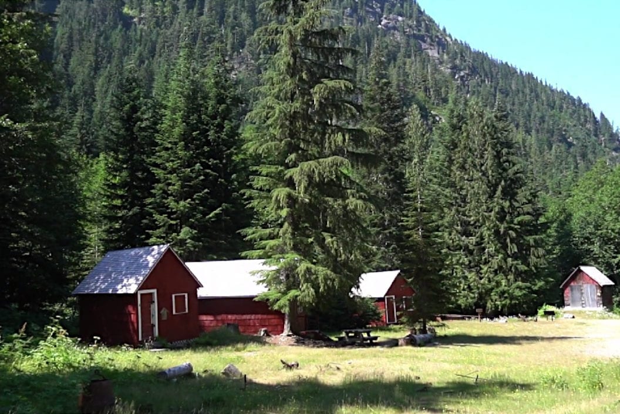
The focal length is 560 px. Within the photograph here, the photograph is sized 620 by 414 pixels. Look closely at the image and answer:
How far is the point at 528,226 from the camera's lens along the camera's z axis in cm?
5241

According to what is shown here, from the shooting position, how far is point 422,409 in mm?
11359

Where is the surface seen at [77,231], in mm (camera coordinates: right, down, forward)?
(-11848, 1240, 28344)

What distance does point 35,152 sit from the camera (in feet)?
71.4

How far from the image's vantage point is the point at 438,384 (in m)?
14.9

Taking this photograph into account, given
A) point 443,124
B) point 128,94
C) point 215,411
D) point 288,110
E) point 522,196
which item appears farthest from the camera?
point 443,124

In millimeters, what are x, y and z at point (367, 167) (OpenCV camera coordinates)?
(2912, -1966, 28047)

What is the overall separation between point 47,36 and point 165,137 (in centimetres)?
1703

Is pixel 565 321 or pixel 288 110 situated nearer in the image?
pixel 288 110

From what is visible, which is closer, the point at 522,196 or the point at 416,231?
the point at 416,231

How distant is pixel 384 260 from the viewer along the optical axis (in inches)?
1984

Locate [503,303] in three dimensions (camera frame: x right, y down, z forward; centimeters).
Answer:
(1714, 851, 4934)

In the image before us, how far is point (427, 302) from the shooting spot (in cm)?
2891

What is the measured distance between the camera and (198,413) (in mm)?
10398

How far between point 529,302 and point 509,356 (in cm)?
3066

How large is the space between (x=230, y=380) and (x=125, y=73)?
33.6 metres

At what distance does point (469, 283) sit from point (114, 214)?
102ft

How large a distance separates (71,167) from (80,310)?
22.5 feet

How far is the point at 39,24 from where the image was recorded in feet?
76.3

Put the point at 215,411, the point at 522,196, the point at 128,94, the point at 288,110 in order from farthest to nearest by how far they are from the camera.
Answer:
the point at 522,196 → the point at 128,94 → the point at 288,110 → the point at 215,411

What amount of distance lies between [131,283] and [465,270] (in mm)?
35986

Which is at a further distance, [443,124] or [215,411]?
[443,124]

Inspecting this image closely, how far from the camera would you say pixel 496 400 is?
12320 mm
